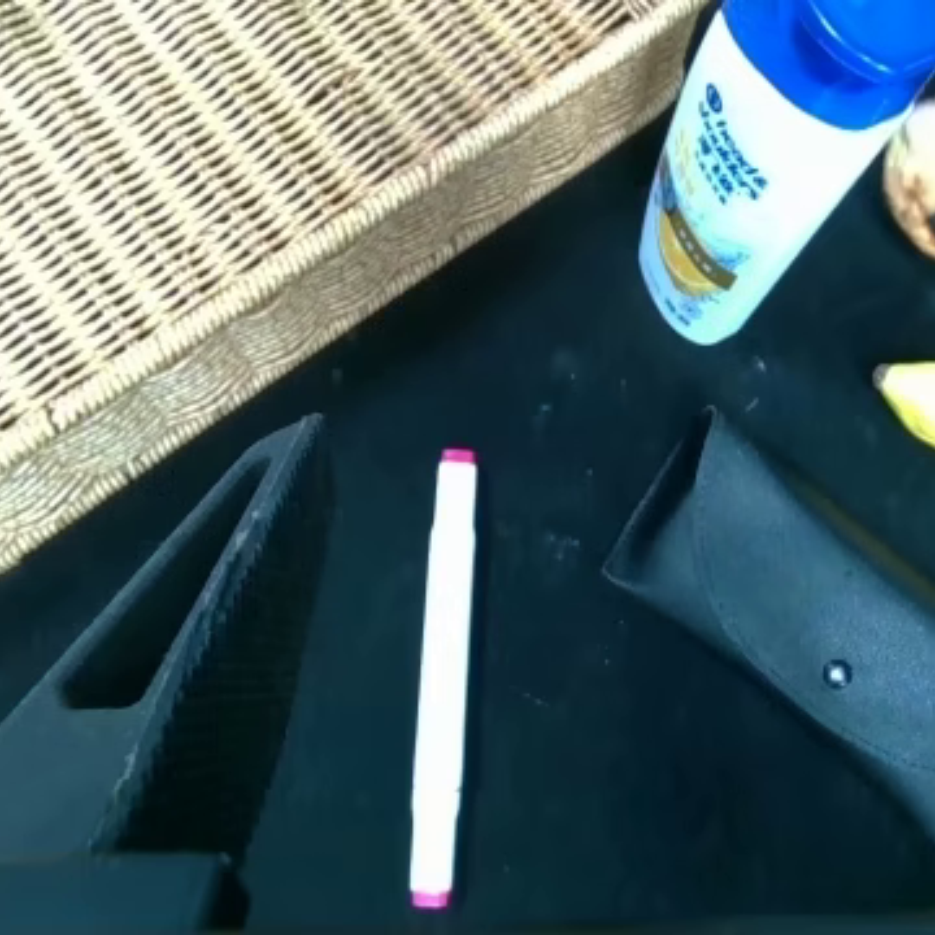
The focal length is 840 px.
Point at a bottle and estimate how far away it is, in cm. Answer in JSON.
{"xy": [809, 76], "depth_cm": 18.3}
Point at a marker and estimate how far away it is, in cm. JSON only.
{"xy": [445, 660], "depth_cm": 28.9}
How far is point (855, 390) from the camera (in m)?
0.331
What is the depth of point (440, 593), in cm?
29.3
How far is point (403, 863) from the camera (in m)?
0.282
